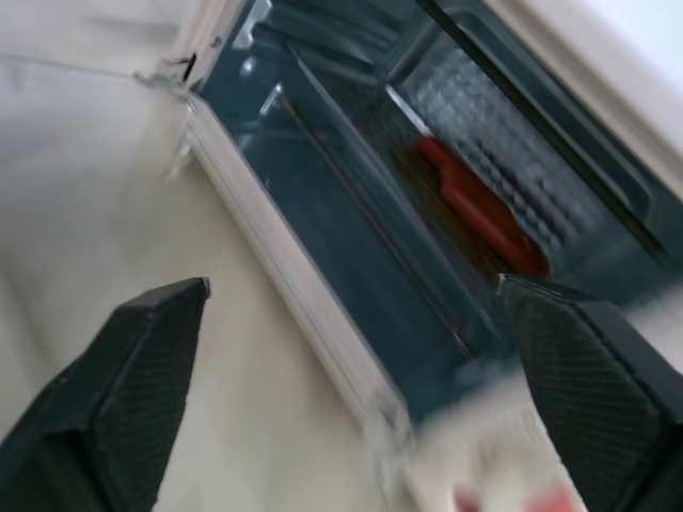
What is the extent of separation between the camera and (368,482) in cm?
21.6

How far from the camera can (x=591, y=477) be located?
70mm

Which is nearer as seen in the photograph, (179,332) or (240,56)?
(179,332)

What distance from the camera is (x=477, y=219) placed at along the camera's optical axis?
37.3 centimetres

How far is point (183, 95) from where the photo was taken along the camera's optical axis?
274 millimetres

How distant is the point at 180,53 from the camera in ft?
0.873

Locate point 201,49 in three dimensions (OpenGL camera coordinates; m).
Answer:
(-0.086, 0.132, -0.269)

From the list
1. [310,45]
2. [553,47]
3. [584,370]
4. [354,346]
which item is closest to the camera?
[584,370]

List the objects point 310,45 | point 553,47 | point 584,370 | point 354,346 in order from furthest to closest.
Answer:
1. point 310,45
2. point 354,346
3. point 553,47
4. point 584,370

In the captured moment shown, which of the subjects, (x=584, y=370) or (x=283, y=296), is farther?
(x=283, y=296)

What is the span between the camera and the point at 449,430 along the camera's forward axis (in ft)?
0.673

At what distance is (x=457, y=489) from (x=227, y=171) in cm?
21.7

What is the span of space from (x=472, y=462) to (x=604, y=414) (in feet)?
0.487

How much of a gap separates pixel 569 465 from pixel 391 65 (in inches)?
17.02

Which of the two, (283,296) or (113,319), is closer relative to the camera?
(113,319)

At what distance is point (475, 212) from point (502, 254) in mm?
43

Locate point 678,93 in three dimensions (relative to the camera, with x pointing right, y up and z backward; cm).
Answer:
(11.1, 5.2, -13.5)

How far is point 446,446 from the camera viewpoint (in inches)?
8.08

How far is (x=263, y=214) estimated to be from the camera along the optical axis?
10.25 inches

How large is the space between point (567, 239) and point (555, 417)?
340mm

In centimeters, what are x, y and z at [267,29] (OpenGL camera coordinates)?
(-4.6, 15.3, -28.6)

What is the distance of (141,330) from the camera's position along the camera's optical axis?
0.230ft

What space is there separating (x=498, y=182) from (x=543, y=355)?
0.352m
